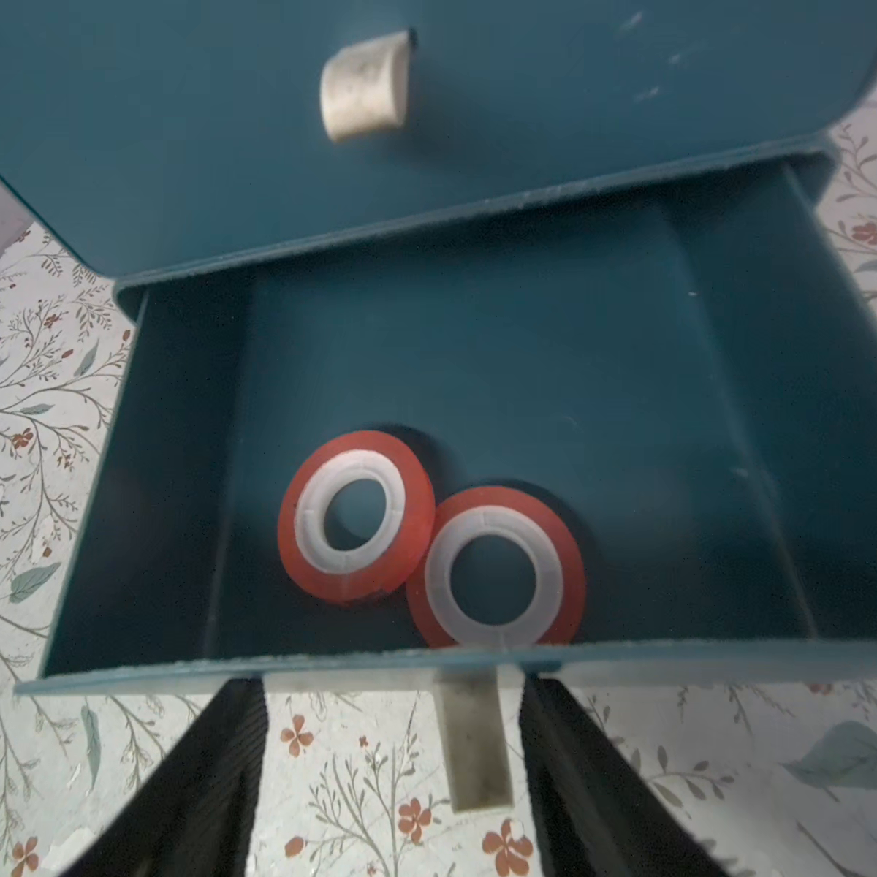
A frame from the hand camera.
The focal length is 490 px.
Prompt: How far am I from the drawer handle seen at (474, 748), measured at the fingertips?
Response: 2.5 cm.

